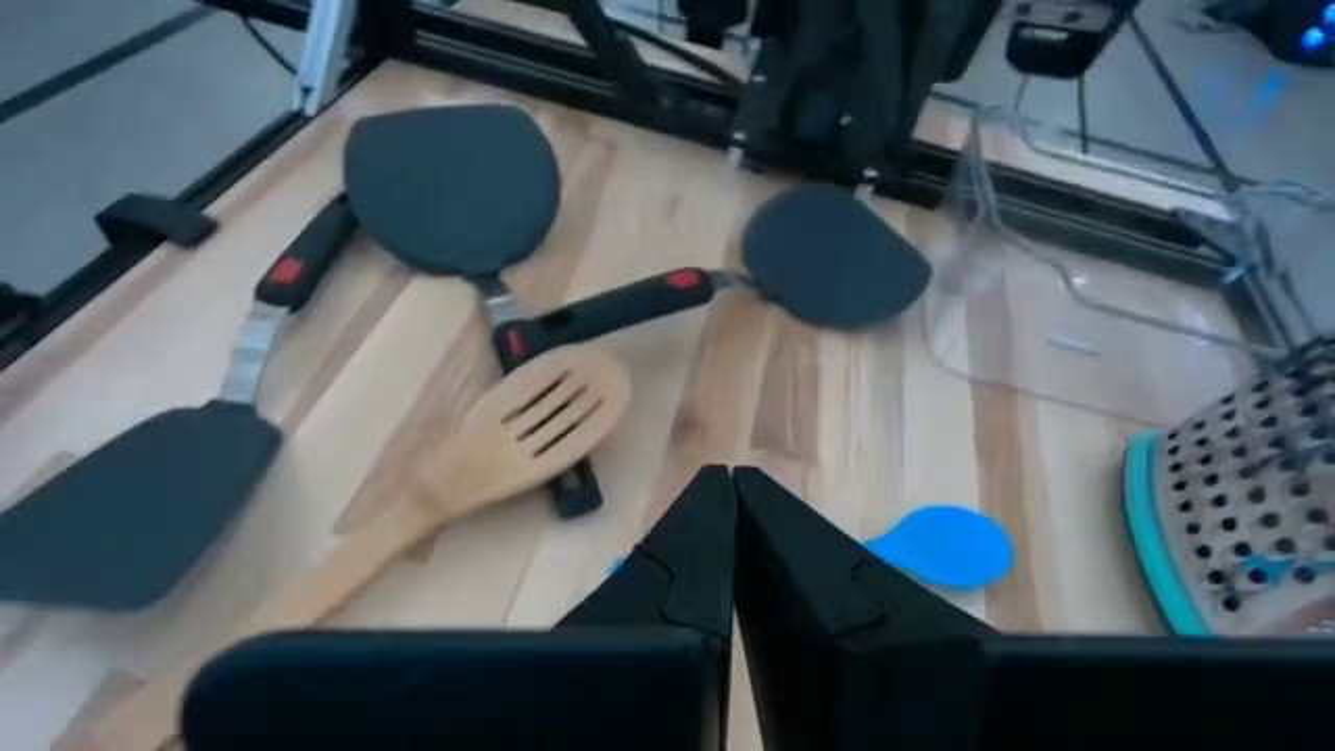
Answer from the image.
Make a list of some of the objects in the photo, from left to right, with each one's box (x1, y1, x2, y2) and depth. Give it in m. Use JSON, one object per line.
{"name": "black spatula", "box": [0, 196, 357, 609], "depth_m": 0.260}
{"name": "wooden slotted spoon", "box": [94, 346, 630, 751], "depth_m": 0.332}
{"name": "black spatula", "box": [344, 104, 601, 517], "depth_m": 0.421}
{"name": "black spatula", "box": [536, 186, 930, 344], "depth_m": 0.465}
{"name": "blue spoon", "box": [866, 505, 1014, 590], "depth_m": 0.336}
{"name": "clear plastic bin", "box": [924, 111, 1318, 426], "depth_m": 0.487}
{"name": "metal box grater", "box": [1124, 336, 1335, 636], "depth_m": 0.316}

